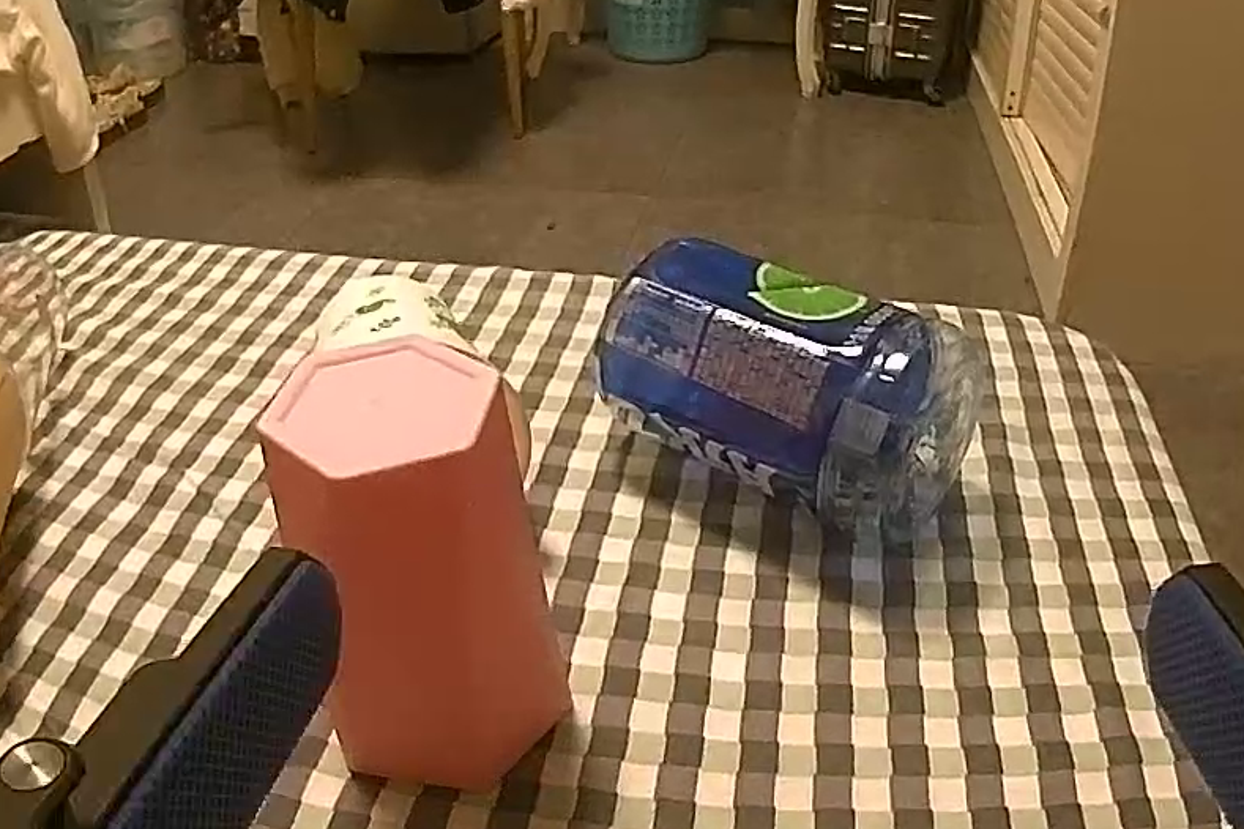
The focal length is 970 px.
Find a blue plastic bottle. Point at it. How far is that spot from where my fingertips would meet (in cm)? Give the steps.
Where the fingertips would meet: at (757, 547), depth ≈ 12.9 cm
Blue plastic bottle: at (841, 401), depth ≈ 26.3 cm
Forward = object depth - fingertip depth = 26.3 - 12.9 = 13.4 cm
Right of the fingertips ≈ 2.4 cm
Down from the fingertips ≈ -0.3 cm
Distance = √(forward² + right² + down²) = √(13.4² + 2.4² + (-0.3)²) = 13.6 cm
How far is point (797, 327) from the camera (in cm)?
28.0
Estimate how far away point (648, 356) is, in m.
0.297
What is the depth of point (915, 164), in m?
2.004
